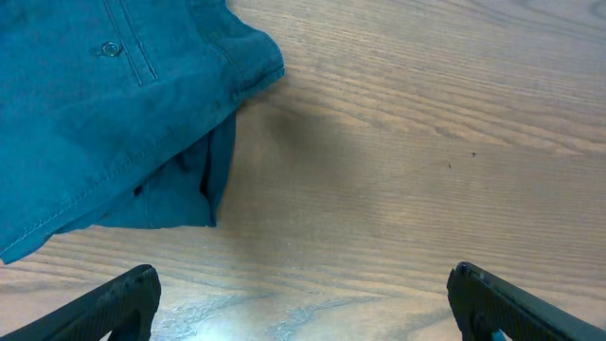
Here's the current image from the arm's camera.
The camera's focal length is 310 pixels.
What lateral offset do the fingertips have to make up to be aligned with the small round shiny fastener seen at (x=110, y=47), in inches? Left 6.5 inches
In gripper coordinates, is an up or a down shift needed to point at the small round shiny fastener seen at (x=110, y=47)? Up
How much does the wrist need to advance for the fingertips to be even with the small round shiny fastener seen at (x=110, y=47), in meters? Approximately 0.204 meters
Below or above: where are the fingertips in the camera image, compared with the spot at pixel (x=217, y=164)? Below
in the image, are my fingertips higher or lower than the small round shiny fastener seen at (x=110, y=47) Lower
